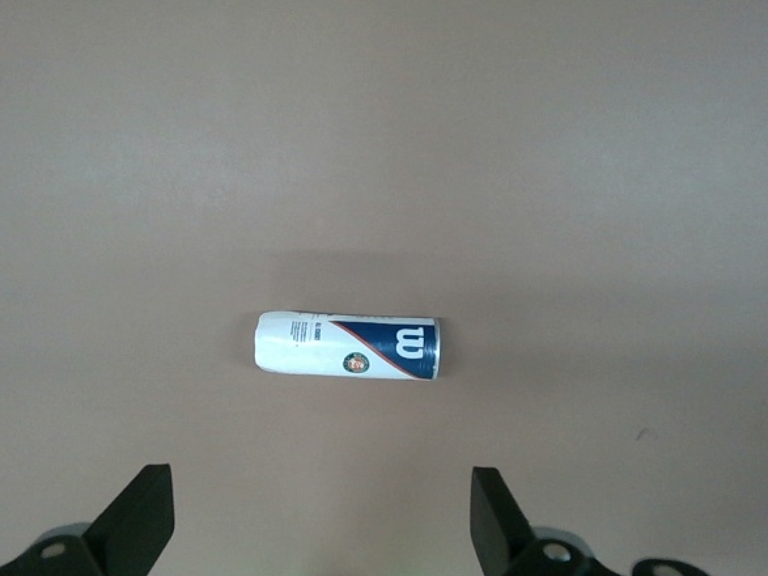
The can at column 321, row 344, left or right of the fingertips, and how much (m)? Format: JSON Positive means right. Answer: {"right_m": -0.027}
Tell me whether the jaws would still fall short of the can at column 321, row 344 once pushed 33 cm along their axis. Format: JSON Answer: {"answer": true}
